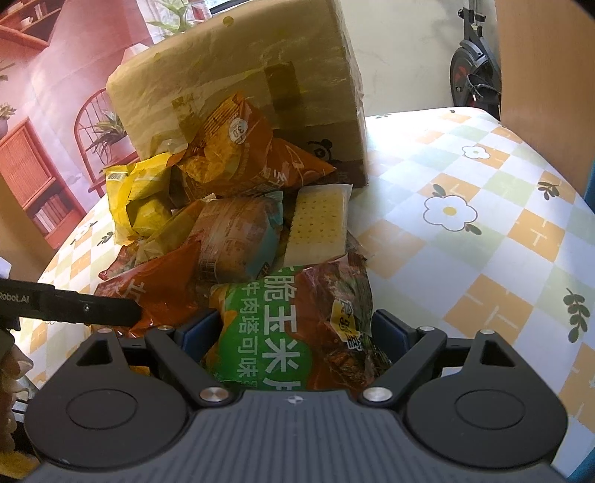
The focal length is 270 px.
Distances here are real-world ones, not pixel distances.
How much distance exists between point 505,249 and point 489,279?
39 millimetres

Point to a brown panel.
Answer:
[543, 67]

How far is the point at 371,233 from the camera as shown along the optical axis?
0.249m

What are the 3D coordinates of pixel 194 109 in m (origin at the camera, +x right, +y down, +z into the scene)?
(-0.109, -0.148, 0.258)

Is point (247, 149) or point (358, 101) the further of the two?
point (358, 101)

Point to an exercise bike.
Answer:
[472, 71]

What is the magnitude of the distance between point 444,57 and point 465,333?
5.590 ft

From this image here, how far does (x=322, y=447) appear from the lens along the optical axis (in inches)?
1.58

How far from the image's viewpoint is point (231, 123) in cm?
19.9

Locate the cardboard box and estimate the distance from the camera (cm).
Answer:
(242,82), 23.0 cm

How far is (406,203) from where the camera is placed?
265 millimetres

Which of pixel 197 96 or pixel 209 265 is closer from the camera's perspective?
pixel 209 265

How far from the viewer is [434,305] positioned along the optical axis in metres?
0.180

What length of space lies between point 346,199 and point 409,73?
155.4 centimetres

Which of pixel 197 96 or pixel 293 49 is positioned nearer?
pixel 293 49

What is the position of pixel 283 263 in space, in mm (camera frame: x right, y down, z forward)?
(-10, 13, 222)

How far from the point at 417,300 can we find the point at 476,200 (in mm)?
139

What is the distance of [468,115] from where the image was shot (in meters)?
0.390

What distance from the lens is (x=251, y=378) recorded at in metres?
0.114

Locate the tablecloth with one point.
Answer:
[483, 230]

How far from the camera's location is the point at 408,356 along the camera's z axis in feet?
0.234

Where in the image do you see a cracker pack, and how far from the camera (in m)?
(320,227), 0.236 m
